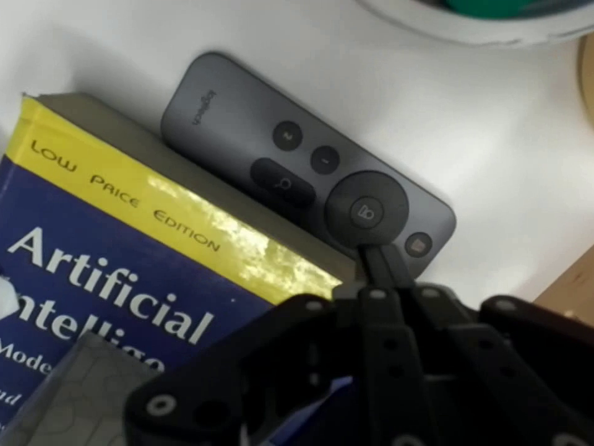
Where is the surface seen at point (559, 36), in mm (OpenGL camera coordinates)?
(78, 55, -136)

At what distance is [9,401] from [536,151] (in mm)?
260

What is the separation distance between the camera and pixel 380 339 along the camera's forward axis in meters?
0.099

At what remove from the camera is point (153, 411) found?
8.4 centimetres

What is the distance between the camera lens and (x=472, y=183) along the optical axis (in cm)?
21.2

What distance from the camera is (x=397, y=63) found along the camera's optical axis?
0.194m

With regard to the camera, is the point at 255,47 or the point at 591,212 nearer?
the point at 255,47

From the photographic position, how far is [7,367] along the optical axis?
192mm

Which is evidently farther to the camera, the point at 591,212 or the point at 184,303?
the point at 591,212

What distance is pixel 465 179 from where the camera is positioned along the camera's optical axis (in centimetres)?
21.2

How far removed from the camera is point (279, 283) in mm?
181

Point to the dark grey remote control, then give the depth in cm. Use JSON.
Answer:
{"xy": [241, 118], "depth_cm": 19.6}

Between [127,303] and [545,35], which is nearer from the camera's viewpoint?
[545,35]

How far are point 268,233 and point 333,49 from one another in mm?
83

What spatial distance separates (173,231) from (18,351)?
88 millimetres

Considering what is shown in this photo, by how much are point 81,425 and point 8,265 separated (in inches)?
2.76

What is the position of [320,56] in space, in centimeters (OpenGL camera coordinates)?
(1.0, 7.1, -19.3)

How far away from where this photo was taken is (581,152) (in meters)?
0.208
